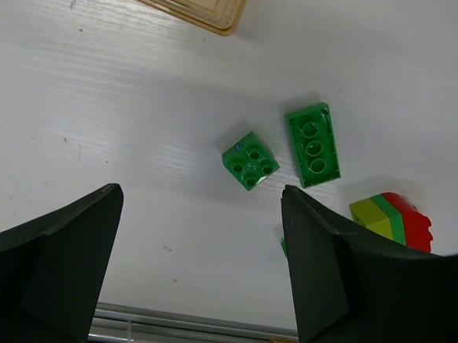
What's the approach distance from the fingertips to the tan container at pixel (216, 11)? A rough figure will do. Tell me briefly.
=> About 126mm.
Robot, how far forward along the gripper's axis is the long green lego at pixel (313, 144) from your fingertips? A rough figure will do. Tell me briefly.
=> 78mm more.
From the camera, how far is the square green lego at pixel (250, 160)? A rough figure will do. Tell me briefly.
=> About 232mm from the camera.
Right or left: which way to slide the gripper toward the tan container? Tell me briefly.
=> Pretty sure it's right.
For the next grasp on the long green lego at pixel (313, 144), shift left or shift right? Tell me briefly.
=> For the long green lego at pixel (313, 144), it's right.
